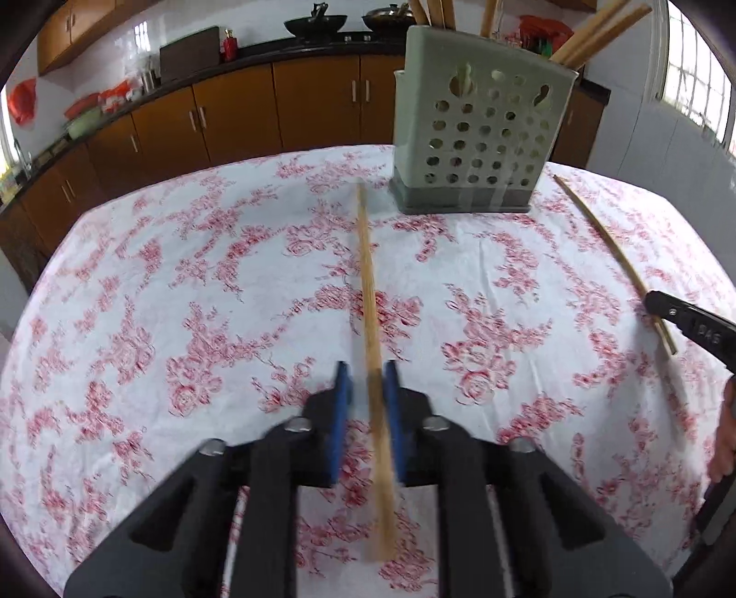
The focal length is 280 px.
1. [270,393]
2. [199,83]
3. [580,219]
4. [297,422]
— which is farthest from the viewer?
[199,83]

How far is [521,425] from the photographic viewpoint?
0.363ft

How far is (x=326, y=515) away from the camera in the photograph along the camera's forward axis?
0.089 metres

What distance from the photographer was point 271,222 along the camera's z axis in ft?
0.673

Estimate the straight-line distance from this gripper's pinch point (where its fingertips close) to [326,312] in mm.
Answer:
41

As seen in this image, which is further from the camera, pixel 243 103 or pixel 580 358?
pixel 243 103

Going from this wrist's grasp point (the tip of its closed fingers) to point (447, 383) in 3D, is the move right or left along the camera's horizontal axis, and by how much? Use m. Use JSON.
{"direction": "right", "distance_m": 0.038}

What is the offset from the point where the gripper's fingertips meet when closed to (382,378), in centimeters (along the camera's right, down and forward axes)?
(0.7, 0.2, -0.2)

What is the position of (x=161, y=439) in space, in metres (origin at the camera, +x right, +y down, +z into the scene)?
(-0.103, 0.071, 0.101)

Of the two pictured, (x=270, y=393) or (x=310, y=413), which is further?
(x=270, y=393)

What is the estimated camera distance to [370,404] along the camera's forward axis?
0.121m

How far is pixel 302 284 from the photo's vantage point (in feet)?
0.542

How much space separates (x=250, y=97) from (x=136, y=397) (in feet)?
4.272

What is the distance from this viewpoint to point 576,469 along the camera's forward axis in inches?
3.61

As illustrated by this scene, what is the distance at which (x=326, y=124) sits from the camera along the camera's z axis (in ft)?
3.659

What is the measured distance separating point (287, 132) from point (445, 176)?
121.9 centimetres

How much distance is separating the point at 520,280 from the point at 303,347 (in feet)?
0.463

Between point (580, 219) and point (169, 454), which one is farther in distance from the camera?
point (580, 219)

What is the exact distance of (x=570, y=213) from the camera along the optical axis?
233 millimetres

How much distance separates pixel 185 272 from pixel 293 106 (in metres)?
1.201

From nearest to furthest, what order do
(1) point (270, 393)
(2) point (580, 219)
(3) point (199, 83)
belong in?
(1) point (270, 393), (2) point (580, 219), (3) point (199, 83)

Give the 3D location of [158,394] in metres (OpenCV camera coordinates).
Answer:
(-0.113, 0.052, 0.116)

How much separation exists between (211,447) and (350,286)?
0.386 ft

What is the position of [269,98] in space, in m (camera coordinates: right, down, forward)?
(-0.426, -0.878, 0.961)

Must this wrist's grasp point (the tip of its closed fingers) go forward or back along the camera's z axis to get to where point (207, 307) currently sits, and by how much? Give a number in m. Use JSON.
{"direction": "forward", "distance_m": 0.024}

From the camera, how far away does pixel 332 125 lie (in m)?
1.125

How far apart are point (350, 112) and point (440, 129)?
118.6cm
